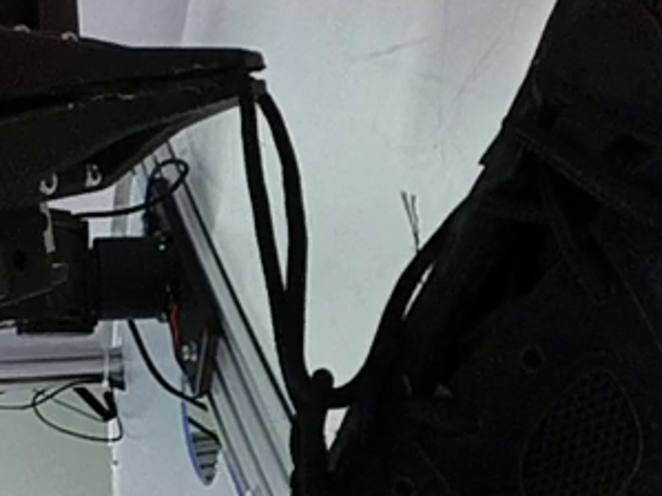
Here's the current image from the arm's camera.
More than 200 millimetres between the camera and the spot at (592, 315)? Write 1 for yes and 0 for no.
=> 0
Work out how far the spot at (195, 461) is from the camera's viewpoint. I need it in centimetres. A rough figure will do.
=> Maybe 57 centimetres.
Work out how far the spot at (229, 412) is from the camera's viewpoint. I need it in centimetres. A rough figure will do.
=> Close to 49 centimetres.
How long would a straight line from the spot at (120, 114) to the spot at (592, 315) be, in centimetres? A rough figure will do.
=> Roughly 12 centimetres.
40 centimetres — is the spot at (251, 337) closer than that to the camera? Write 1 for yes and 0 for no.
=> 0
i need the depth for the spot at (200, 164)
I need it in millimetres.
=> Roughly 570 millimetres from the viewpoint.
